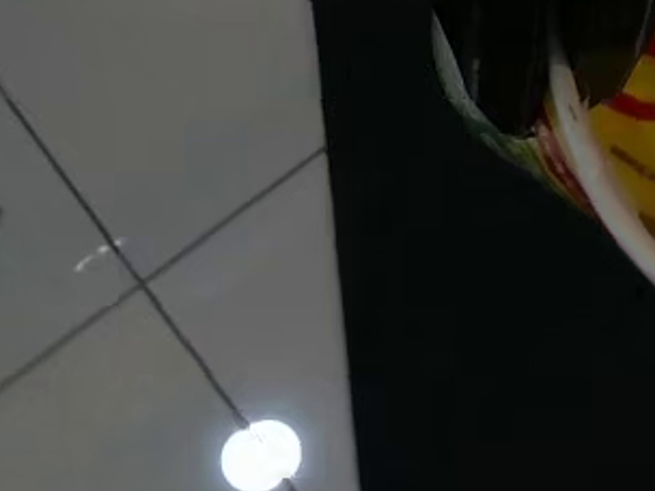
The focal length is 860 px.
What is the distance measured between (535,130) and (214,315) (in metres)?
0.58

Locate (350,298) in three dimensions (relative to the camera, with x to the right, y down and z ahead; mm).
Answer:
(19, 40, 645)

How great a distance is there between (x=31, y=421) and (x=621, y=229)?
0.65 m

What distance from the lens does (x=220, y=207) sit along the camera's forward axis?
667mm

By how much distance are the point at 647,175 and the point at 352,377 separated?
0.54m

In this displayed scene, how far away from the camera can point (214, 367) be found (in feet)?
2.19

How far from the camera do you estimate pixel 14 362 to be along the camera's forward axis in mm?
679

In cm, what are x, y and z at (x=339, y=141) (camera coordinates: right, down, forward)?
(1.1, -7.8, 64.4)

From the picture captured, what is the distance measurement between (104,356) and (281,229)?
0.535 feet

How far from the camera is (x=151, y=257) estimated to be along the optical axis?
2.208ft

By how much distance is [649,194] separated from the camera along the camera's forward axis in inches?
4.73

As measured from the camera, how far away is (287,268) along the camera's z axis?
0.66 metres

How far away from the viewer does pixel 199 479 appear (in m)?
0.67

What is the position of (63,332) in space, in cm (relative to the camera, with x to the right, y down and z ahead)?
(-19.4, 6.5, 67.6)

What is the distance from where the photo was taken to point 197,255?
0.67m

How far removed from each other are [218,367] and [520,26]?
1.998ft

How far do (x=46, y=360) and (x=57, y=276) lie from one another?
0.06 m

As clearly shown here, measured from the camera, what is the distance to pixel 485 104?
0.09 m
